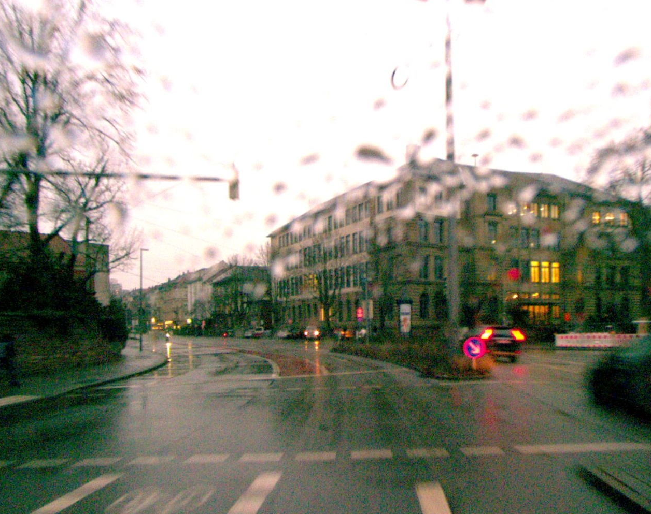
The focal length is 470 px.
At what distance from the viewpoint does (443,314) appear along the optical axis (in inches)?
2238

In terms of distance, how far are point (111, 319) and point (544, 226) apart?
54.8 m

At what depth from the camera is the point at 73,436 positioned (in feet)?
27.3

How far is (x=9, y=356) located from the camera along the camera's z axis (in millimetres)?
15060

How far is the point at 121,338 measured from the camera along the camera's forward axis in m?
27.7

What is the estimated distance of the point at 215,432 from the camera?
312 inches

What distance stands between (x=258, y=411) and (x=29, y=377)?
13.2 metres

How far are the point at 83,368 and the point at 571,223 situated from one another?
61139mm

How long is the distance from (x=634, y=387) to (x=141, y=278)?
136 feet

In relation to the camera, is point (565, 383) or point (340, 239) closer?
point (565, 383)

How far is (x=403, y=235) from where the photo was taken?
56.9 meters

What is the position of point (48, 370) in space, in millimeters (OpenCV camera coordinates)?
(-11271, 4769, 20120)

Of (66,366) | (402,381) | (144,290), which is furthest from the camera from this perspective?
(144,290)

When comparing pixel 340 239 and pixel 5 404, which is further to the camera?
pixel 340 239

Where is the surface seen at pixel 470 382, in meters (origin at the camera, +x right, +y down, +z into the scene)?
(4.23, 3.60, 12.93)

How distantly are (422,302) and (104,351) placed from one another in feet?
151

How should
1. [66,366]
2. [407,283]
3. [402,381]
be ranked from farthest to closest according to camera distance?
[407,283] > [66,366] > [402,381]

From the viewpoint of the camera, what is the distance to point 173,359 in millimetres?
30825

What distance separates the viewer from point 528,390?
1120 centimetres

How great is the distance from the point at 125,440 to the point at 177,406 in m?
3.35

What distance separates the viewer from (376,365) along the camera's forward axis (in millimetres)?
20528

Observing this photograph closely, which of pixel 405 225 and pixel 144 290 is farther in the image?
pixel 405 225

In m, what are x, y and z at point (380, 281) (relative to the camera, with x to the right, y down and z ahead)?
(6.06, 2.68, 50.14)
